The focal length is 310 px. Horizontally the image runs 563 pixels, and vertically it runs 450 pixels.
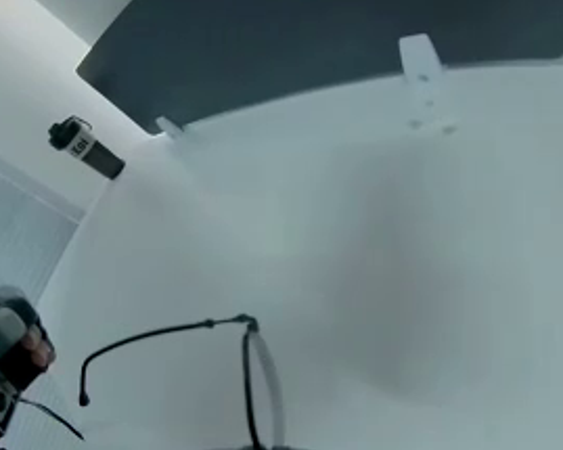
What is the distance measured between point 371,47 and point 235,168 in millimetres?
245

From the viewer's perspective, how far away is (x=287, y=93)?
499 mm

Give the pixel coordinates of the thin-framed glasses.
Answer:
[248,365]

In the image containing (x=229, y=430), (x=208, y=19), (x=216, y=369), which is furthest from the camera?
(x=208, y=19)

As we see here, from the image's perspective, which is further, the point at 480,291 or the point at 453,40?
the point at 453,40

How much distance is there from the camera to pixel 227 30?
424mm

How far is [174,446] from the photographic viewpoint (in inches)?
9.69

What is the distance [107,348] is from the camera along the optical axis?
1.295 ft

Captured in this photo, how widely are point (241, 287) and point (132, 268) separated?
0.26 m

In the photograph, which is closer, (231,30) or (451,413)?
(451,413)

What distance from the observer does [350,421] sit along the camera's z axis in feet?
0.64

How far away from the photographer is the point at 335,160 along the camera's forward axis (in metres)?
0.36

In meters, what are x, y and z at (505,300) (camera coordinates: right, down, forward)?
(0.157, 0.046, 0.192)

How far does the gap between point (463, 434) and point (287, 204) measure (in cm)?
27.8

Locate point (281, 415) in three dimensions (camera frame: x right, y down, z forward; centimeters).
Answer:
(0.1, 14.9, 22.0)

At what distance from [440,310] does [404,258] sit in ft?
0.17

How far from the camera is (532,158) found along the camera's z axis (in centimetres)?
23.8

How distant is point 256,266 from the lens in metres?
0.33
